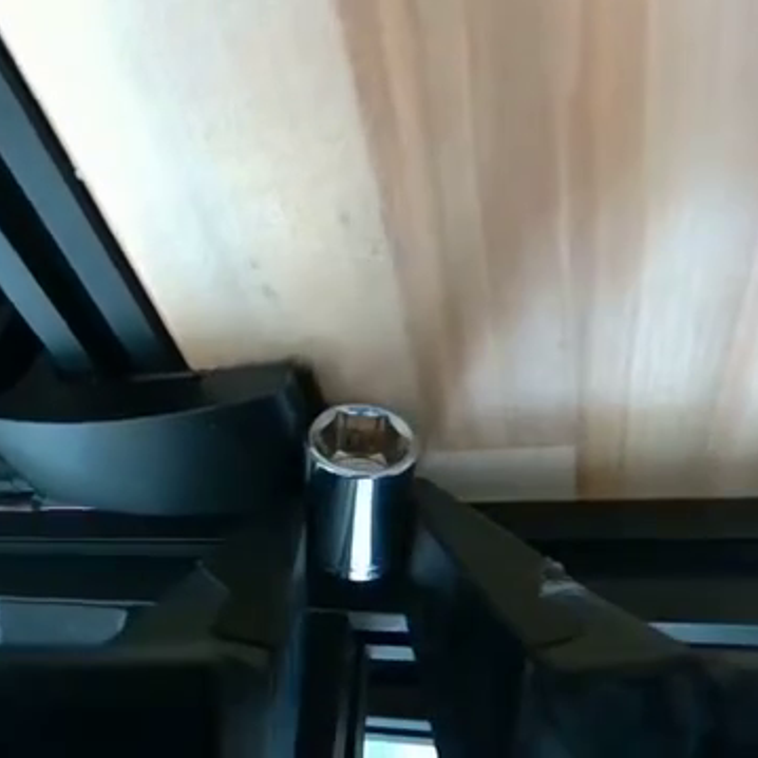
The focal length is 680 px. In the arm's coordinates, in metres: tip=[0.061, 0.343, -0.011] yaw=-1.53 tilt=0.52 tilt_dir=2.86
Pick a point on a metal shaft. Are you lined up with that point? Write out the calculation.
Metal shaft: pixel (362, 440)
Spot straight below the gripper: (354, 495)
Offset right in the image ≈ 0.001 m
Offset up in the image ≈ 0.015 m
Image right, in the arm's axes = (cos(yaw), sin(yaw)) = (cos(-1.53), sin(-1.53)) = (0.041, -0.999)
Image up, in the arm's axes = (-sin(yaw), cos(yaw)) = (0.999, 0.041)
Move = offset right · image right + offset up · image up = 0.001 · (0.041, -0.999) + 0.015 · (0.999, 0.041) = (0.015, 0.000) m
Target = tip + move = (0.061, 0.343) + (0.015, 0.000) = (0.076, 0.343) m
Length of the move = √(0.015² + 0.000²) = 0.015 m
Lined up (within 0.02 m)? 0.015 < 0.02, so yes
